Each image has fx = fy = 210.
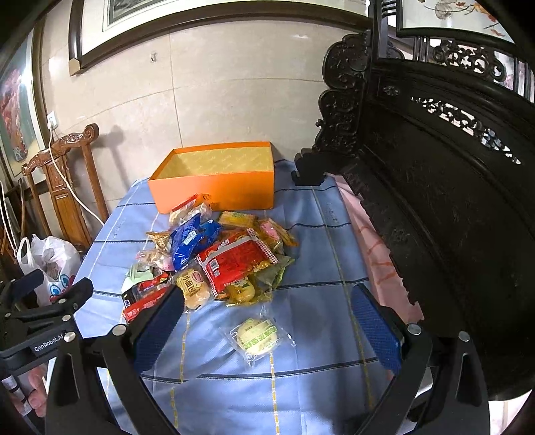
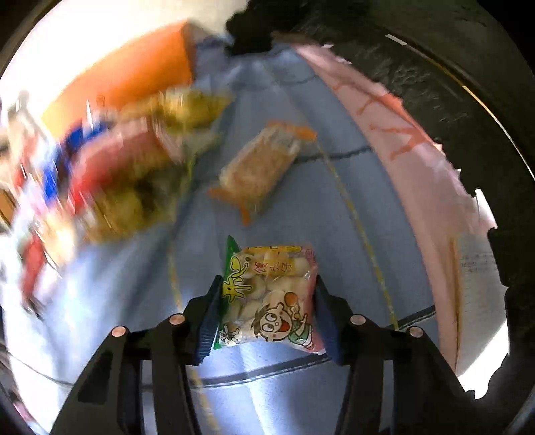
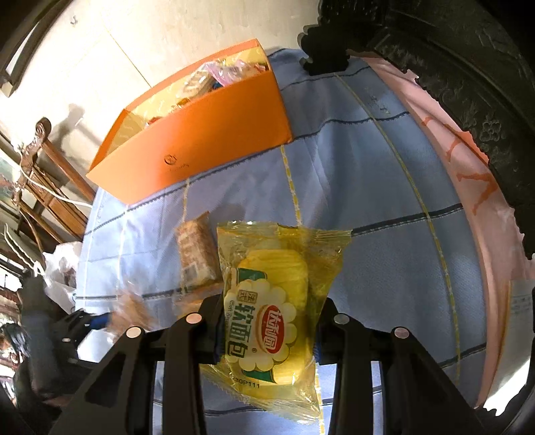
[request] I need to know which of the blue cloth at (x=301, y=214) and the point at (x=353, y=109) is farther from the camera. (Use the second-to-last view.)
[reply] I think the point at (x=353, y=109).
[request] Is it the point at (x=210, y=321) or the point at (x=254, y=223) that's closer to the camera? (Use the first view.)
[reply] Closer: the point at (x=210, y=321)
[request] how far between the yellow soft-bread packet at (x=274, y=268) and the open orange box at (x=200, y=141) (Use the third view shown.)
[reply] That's roughly 8.5 inches.
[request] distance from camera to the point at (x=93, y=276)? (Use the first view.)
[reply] It's 14.3 inches away.
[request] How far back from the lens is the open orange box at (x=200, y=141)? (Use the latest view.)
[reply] It's 9.3 inches away.
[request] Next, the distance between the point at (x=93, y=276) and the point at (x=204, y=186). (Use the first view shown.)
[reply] Around 14.5 inches, point to point.
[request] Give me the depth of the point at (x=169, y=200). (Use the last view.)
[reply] Somewhere near 11.5 inches.
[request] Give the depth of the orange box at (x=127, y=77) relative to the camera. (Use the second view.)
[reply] Depth: 8.0 inches.
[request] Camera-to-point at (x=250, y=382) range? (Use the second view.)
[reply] Maybe 4.7 inches.
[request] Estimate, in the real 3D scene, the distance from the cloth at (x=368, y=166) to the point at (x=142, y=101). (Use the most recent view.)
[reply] My estimate is 17.5 inches.
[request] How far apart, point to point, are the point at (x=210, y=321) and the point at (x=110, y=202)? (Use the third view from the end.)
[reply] The distance is about 30.5 inches.
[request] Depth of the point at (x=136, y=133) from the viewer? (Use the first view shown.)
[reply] I'd say 21.6 inches.
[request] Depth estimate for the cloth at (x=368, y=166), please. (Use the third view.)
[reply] Approximately 8.3 inches.
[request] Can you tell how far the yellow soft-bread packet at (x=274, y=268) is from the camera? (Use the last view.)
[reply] It's roughly 3.5 inches from the lens.
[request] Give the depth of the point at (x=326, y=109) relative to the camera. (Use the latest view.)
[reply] Somewhere near 10.7 inches.
